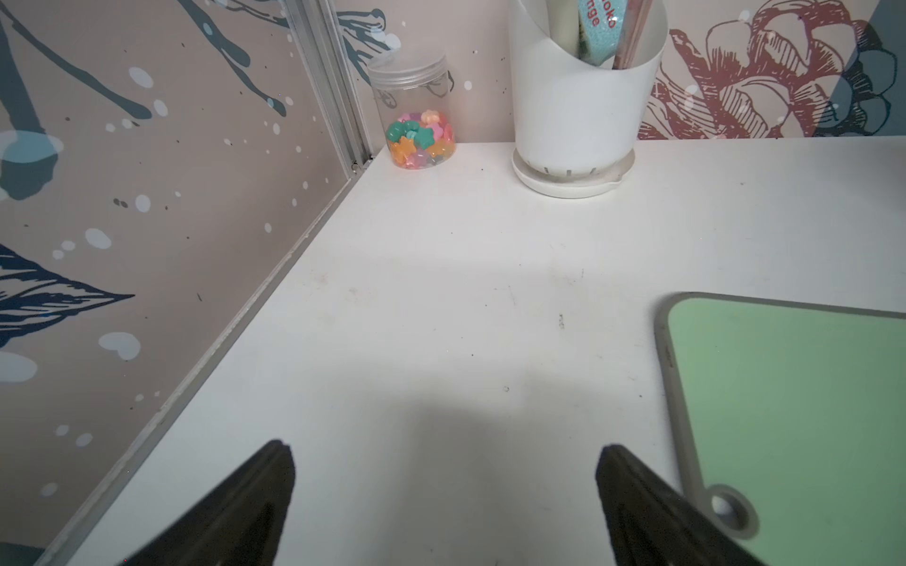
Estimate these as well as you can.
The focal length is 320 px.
<question>Find the gripper-frame vertical offset from the pointing axis to the white utensil holder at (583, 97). No need to be exact.</question>
<answer>9cm up</answer>
<question>Figure out whether the white utensil holder lies left or right of the hand.</question>
<answer>right</answer>
<question>Distance the end effector must still advance to come level with the white utensil holder? No need to be exact.</question>
<answer>22cm</answer>
